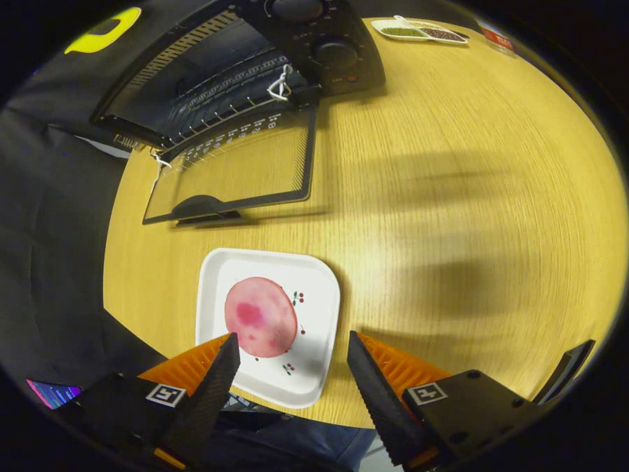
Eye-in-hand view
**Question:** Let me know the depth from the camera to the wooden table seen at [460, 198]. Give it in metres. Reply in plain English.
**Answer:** From where the picture was taken, the wooden table seen at [460, 198] is about 0.151 metres away.

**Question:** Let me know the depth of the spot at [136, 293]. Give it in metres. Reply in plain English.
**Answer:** From where the picture was taken, the spot at [136, 293] is about 0.313 metres away.

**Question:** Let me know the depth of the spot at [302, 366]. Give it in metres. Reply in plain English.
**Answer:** From where the picture was taken, the spot at [302, 366] is about 0.170 metres away.

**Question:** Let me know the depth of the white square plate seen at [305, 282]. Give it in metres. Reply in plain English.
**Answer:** From where the picture was taken, the white square plate seen at [305, 282] is about 0.183 metres away.

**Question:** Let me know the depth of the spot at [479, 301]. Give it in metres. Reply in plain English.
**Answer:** From where the picture was taken, the spot at [479, 301] is about 0.132 metres away.

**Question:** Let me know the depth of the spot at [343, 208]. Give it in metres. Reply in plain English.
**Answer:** From where the picture was taken, the spot at [343, 208] is about 0.190 metres away.

